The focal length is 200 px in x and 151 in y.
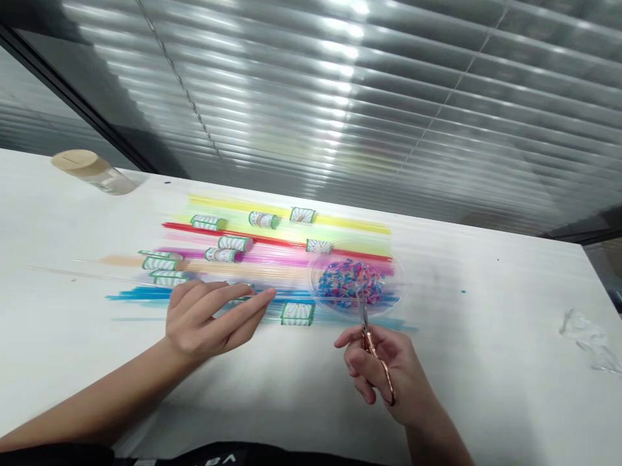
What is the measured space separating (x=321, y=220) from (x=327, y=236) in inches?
1.86

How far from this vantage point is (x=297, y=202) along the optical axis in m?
0.424

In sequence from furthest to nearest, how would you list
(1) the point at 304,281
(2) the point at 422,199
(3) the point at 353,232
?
1. (2) the point at 422,199
2. (3) the point at 353,232
3. (1) the point at 304,281

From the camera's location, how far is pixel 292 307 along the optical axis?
0.297 m

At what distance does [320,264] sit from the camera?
33.5 centimetres

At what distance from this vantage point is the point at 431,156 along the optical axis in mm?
350

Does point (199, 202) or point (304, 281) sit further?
point (199, 202)

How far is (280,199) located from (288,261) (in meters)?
0.174

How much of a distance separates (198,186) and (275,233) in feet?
0.637

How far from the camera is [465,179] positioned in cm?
38.7

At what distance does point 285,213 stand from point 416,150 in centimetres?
28.9

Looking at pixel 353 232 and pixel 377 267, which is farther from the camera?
pixel 353 232

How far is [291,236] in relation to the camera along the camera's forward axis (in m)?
0.372

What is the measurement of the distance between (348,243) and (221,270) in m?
0.209

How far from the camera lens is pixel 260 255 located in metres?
0.353

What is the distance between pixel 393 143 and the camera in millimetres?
350

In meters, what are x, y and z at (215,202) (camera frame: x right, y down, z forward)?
(-0.171, -0.073, 0.408)

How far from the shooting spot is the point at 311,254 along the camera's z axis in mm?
348

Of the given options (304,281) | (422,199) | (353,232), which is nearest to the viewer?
(304,281)

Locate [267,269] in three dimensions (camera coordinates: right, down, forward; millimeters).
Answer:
(-66, 76, 338)

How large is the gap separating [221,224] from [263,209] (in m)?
0.079

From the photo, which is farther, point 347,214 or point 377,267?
point 347,214

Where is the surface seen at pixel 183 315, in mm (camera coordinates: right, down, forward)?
(-109, 95, 201)
